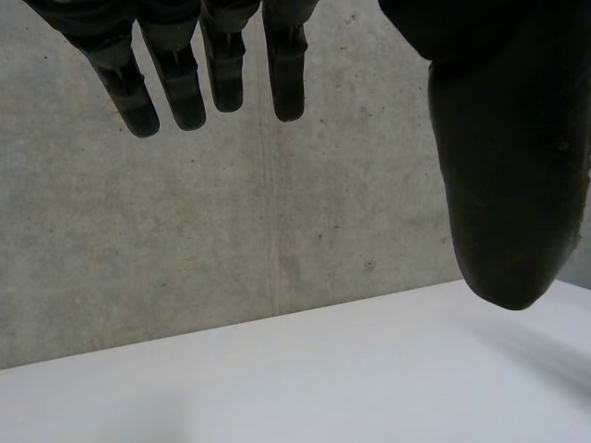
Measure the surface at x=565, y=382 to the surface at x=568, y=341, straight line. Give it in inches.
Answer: 4.9in
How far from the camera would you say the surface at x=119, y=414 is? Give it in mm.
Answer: 481mm
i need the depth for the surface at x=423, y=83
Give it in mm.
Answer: 759mm
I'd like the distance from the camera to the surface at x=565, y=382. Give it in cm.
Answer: 47.4cm
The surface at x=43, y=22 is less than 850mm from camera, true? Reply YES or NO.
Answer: YES
